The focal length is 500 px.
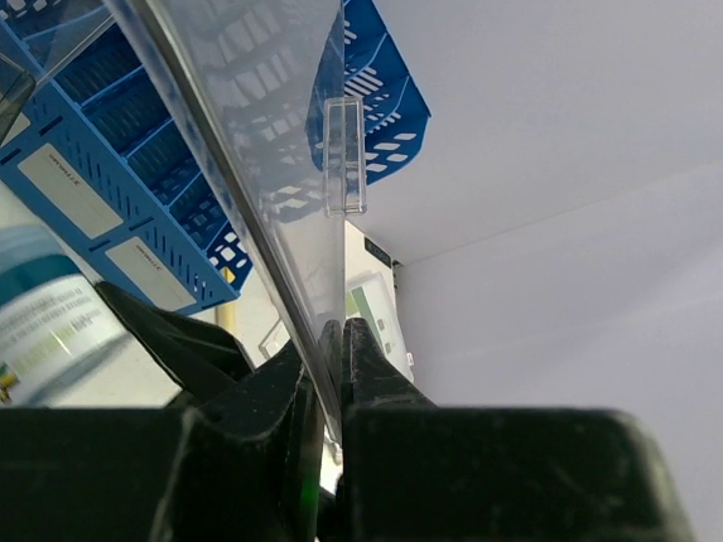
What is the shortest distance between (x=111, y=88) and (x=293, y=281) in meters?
0.42

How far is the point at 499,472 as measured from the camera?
3.1 centimetres

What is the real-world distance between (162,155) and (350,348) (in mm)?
534

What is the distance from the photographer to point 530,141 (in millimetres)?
826

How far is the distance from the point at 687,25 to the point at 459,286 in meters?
0.59

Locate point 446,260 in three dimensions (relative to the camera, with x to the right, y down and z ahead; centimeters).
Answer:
(18.9, -2.4, 111.6)

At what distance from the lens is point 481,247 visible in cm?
107.9

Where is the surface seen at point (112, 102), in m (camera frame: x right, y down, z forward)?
(-0.236, -0.160, 0.463)

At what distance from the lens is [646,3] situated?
24.31 inches

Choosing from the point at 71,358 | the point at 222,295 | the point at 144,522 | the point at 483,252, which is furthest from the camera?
the point at 483,252

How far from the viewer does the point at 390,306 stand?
979 millimetres

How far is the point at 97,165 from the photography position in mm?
408

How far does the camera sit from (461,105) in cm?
74.8

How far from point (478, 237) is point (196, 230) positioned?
67.6cm

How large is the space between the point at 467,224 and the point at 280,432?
1005mm

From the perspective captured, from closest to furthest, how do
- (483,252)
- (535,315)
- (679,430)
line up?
1. (679,430)
2. (535,315)
3. (483,252)

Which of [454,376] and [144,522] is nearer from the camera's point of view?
[144,522]

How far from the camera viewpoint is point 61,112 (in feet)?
1.25

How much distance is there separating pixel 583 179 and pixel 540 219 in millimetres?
131

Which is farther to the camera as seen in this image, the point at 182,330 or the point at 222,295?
the point at 222,295

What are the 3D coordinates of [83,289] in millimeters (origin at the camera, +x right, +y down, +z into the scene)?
(-128, 8, 225)

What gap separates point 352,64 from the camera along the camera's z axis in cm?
51.9

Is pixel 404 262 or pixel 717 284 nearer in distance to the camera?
pixel 717 284
